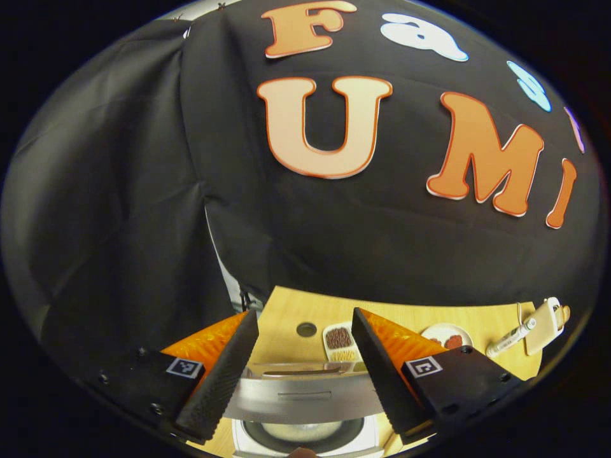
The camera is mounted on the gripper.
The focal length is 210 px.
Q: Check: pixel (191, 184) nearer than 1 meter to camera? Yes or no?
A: yes
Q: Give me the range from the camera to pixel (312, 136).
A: approx. 0.430 meters
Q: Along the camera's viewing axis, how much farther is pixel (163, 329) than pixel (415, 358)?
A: approx. 0.456 meters
